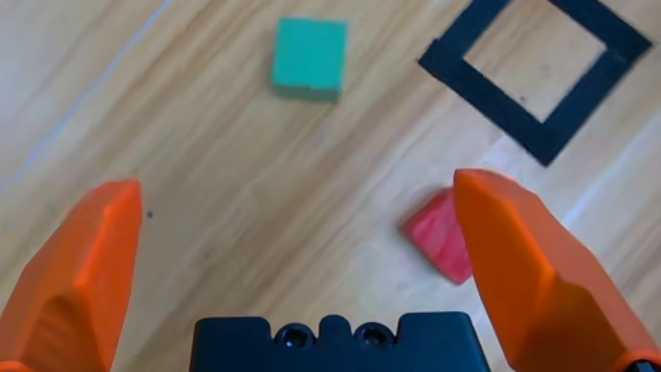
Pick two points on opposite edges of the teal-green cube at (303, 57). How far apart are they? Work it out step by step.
True span ≈ 4.0 cm
Edge pixels: (274, 55), (343, 61)
Span in the image = √((343 − 274)² + (61 − 55)²) = 69 px
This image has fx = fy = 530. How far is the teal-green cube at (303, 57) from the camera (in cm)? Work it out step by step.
Distance = focal length × true span ÷ span in the image = 530 × 4.0 ÷ 69 = 30.7 cm
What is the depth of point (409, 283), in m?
0.330
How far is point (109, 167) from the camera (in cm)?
35.8
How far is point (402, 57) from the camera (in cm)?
34.0
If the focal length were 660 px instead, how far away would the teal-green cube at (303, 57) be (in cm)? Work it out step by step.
Distance = focal length × true span ÷ span in the image = 660 × 4.0 ÷ 69 = 38.3 cm
